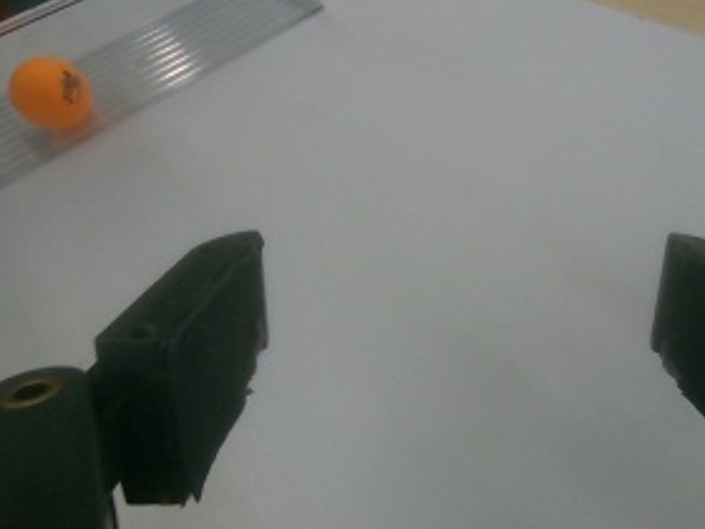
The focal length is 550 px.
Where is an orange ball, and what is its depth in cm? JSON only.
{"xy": [49, 89], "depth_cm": 29.9}
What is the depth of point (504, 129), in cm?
29.6
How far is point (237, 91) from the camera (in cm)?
34.0
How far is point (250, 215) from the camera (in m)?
0.27
